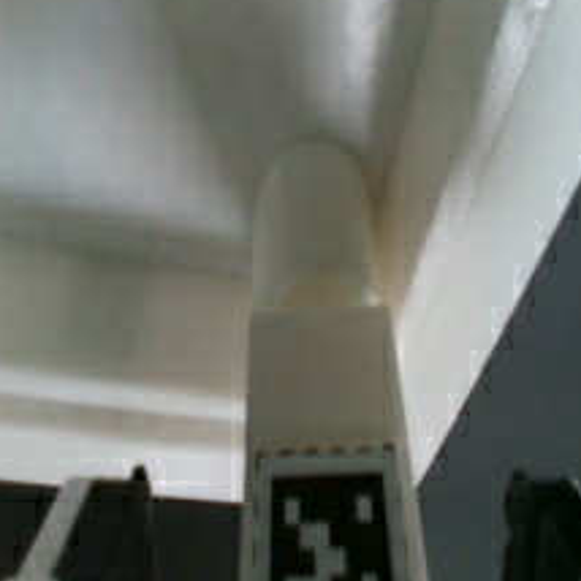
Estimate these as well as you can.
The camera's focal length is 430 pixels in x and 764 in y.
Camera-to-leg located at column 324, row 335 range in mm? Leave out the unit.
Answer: 93
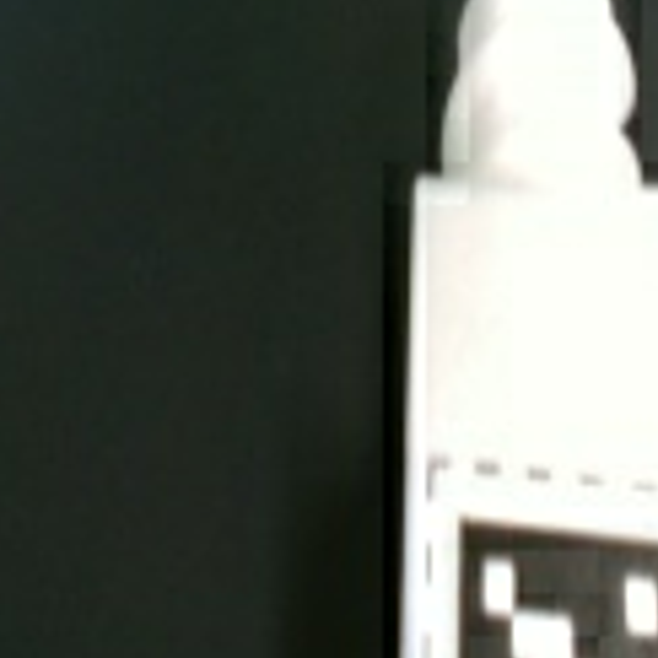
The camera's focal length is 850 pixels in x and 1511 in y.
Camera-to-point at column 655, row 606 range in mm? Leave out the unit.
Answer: 73
